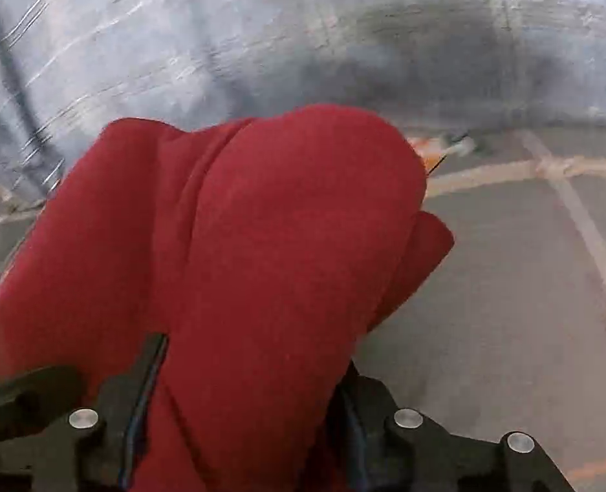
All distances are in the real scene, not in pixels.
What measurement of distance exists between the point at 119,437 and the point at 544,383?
198 mm

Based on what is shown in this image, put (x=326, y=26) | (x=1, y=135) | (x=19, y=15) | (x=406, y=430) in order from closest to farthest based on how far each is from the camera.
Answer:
1. (x=406, y=430)
2. (x=326, y=26)
3. (x=19, y=15)
4. (x=1, y=135)

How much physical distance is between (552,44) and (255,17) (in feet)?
0.869

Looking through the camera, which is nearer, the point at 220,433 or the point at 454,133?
the point at 220,433

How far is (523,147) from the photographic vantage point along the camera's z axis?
303 mm

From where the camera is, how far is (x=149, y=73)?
14.34 inches

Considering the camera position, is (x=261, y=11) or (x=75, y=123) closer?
(x=261, y=11)

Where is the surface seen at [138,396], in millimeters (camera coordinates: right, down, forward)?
(-35, 34, 78)

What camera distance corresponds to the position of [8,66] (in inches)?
15.26

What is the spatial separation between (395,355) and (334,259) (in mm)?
145

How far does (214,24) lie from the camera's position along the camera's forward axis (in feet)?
1.061

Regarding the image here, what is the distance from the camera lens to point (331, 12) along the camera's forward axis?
0.295m

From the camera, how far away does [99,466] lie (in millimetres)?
60

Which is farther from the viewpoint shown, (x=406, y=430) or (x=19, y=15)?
(x=19, y=15)

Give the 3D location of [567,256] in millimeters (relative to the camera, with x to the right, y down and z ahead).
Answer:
(173, 8, 215)

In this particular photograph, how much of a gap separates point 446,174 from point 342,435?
0.875 feet

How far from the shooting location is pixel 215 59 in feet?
1.124

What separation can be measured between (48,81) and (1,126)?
12.9cm

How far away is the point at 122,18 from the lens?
33.5cm

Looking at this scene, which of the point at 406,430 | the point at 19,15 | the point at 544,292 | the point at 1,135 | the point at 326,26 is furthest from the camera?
the point at 1,135

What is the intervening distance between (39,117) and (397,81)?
458 mm

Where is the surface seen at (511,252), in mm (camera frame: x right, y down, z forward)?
(138, 5, 234)

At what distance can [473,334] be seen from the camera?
0.207 m
